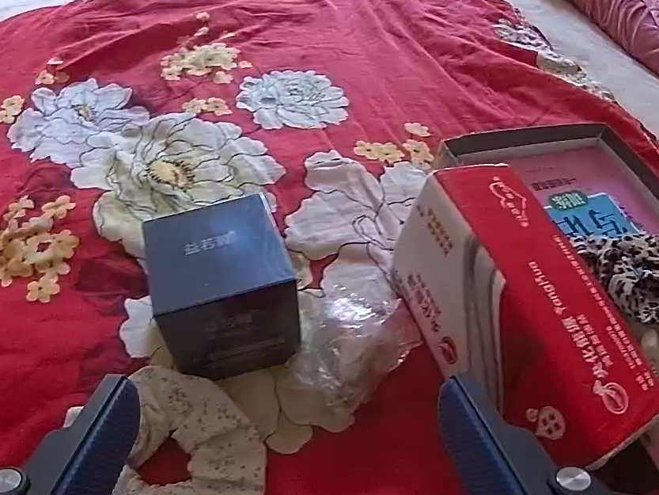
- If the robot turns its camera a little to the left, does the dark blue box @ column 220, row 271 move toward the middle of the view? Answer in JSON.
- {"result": "yes"}
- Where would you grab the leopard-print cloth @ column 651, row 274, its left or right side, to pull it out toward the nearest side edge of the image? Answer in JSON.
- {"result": "right"}
